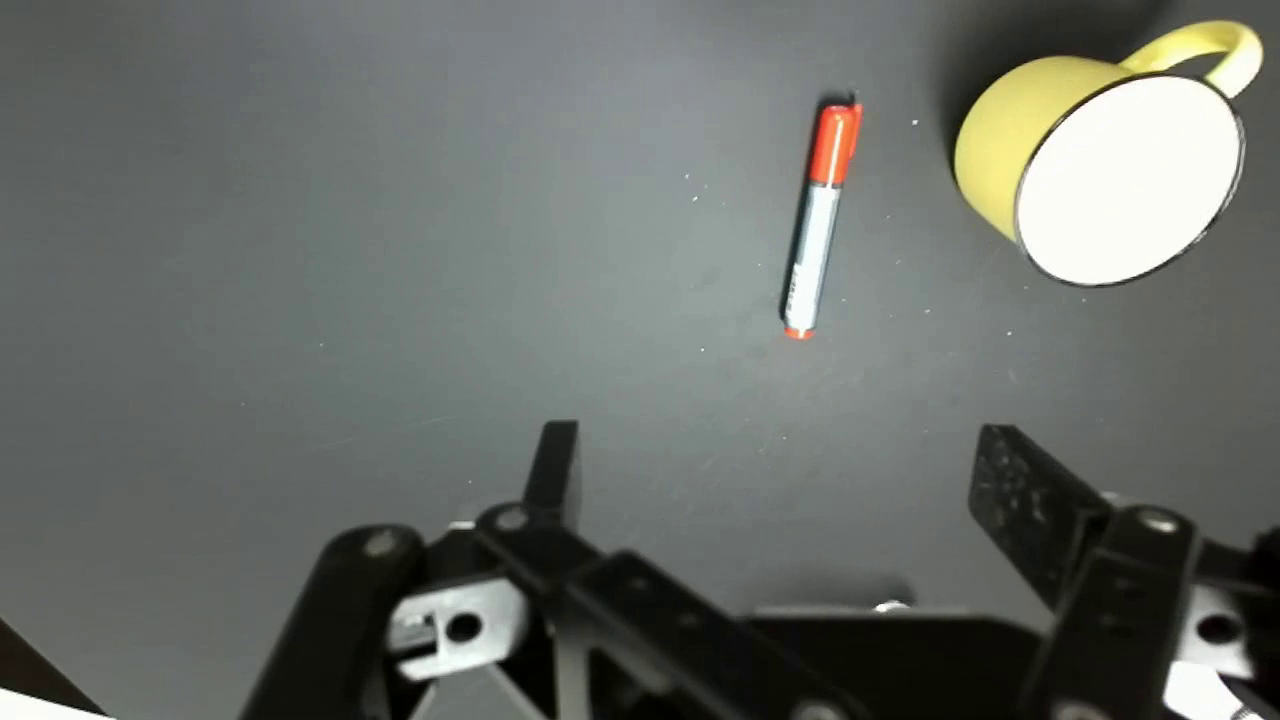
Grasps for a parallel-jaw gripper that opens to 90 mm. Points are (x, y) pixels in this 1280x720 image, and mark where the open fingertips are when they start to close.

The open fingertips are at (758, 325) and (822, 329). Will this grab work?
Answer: No

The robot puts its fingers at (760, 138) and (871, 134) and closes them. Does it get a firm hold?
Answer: No

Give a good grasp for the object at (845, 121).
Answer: [[780, 223], [849, 229]]

